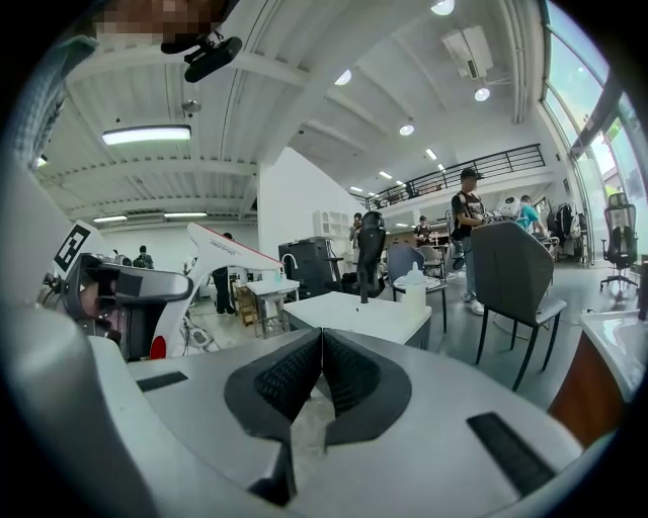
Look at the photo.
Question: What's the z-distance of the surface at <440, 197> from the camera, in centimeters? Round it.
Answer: 445

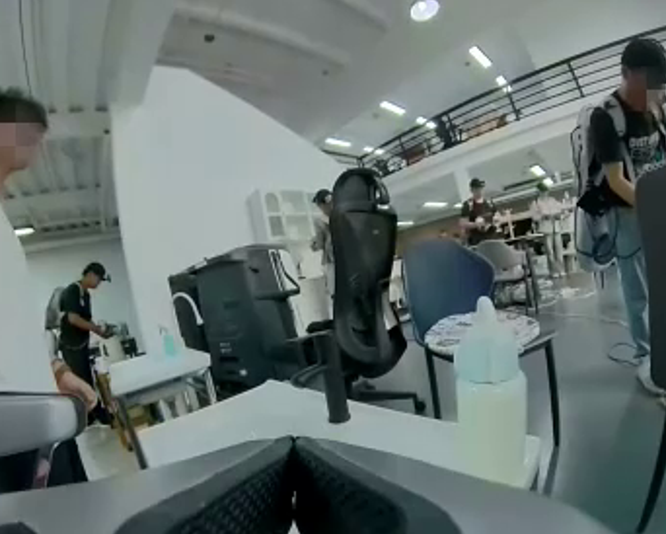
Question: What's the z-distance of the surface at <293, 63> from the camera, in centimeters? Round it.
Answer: 566

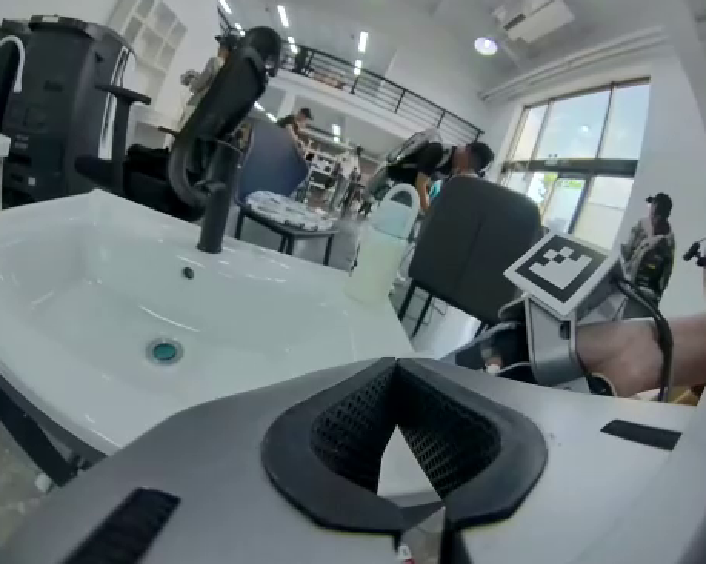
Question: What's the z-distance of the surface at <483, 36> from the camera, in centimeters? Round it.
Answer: 286

